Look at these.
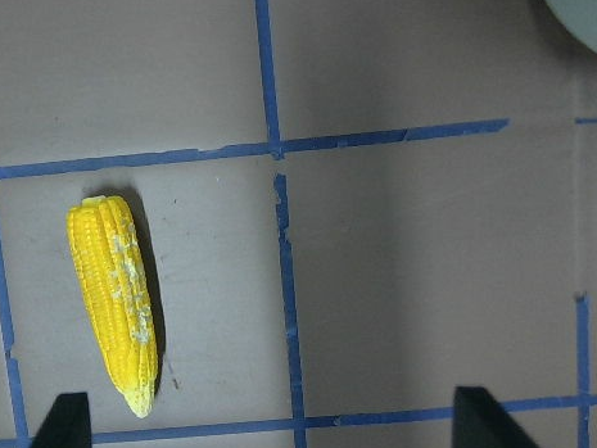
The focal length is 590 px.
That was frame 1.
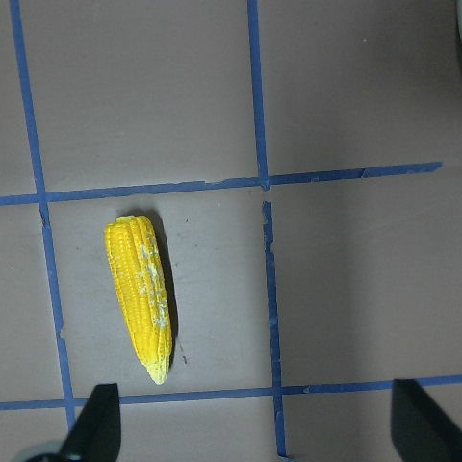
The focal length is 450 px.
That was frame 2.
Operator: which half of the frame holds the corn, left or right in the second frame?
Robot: left
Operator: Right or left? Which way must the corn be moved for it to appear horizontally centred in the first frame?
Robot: right
